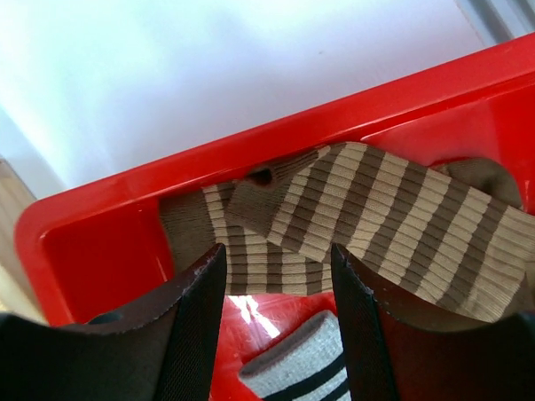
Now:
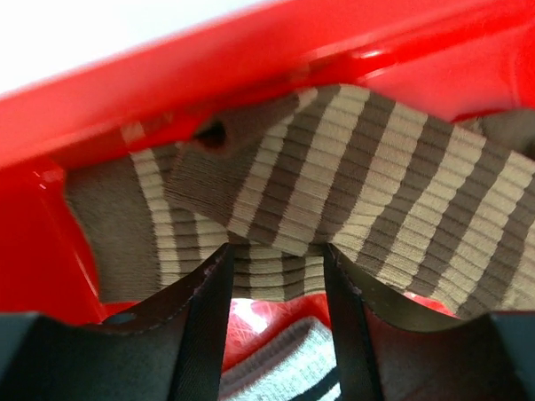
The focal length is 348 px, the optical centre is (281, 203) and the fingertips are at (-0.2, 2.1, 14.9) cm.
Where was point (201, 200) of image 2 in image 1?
[250, 218]
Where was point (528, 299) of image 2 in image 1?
[486, 295]
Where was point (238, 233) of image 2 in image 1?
[274, 243]
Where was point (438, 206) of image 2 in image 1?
[419, 225]
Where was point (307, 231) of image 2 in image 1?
[324, 241]
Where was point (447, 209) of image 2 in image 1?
[426, 228]
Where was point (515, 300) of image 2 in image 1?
[477, 296]
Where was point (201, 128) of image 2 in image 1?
[252, 170]
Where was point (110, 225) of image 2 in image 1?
[186, 237]
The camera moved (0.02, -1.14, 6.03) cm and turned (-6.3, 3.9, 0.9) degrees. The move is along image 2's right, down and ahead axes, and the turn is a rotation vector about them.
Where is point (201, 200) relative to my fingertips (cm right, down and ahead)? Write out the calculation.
Match in image 1: (250, 218)
Lens distortion: small
Corrected for the turn = (250, 218) rotated by (6.3, -3.9, -0.9) degrees = (226, 180)
Disparity in x = 226 − 201 = 25 px
Pixels from centre = 226 − 281 = -55 px
Depth = (focal length × move right − pixels from centre × move ahead) / disparity = (348 × 0.02 − (-55) × 6.03) / 25 = (6.96 − (-331.65)) / 25 = 338.61 / 25 = 13.5 cm
Right of the camera = (x − centre x) × depth / focal length = (201 − 281) × 13.5 / 348 = -3.1 cm
Down from the camera = (y − centre y) × depth / focal length = (200 − 203) × 13.5 / 348 = -0.1 cm
From the fingertips = (right, down, depth) − fingertips = (-3.1, -0.1, 13.5) − (-0.2, 2.1, 14.9) = (-2.9, -2.2, -1.4) cm
Between the fingers? no
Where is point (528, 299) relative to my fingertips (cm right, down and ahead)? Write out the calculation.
Match in image 1: (486, 295)
Lens distortion: small
Corrected for the turn = (486, 295) rotated by (6.3, -3.9, -0.9) degrees = (452, 250)
Disparity in x = 452 − 528 = -76 px
Pixels from centre = 452 − 281 = 171 px
Depth = (focal length × move right − pixels from centre × move ahead) / disparity = (348 × 0.02 − 171 × 6.03) / (-76) = (6.96 − 1031.13) / (-76) = -1024.17 / (-76) = 13.5 cm
Right of the camera = (x − centre x) × depth / focal length = (528 − 281) × 13.5 / 348 = 9.6 cm
Down from the camera = (y − centre y) × depth / focal length = (299 − 203) × 13.5 / 348 = 3.7 cm
From the fingertips = (right, down, depth) − fingertips = (9.6, 3.7, 13.5) − (-0.2, 2.1, 14.9) = (9.8, 1.6, -1.4) cm
Between the fingers? no
